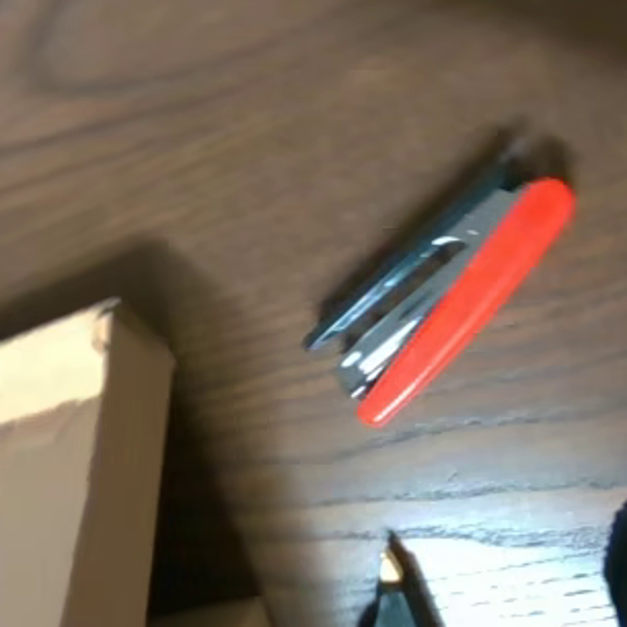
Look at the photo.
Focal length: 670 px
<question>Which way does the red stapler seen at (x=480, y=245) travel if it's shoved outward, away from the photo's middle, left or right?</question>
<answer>right</answer>
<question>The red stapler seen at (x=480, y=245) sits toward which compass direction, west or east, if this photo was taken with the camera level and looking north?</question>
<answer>east</answer>
